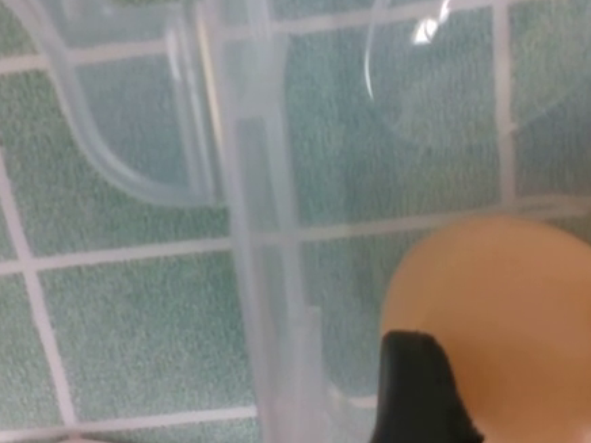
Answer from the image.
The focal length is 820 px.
Input: camera to the spot at pixel <365, 80> distance pls
Report lengths in m.
Output: about 0.15 meters
Input: How much is the distance from the spot at pixel <365, 80> to the point @ <243, 159> in m?
Output: about 0.03 meters
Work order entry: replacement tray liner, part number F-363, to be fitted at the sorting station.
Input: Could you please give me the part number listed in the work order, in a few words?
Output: F-363
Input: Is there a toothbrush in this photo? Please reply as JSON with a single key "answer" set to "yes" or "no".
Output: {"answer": "no"}
Input: How far back from the lens is the spot at pixel <301, 289> in m?
Output: about 0.17 meters
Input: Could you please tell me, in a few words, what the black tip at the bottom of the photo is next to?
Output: A rounded orange object
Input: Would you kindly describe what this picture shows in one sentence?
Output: A close-up shows clear plastic with raised edges over a green surface with a pale grid of lines, with a rounded orange object and a black tip towards the lower right.
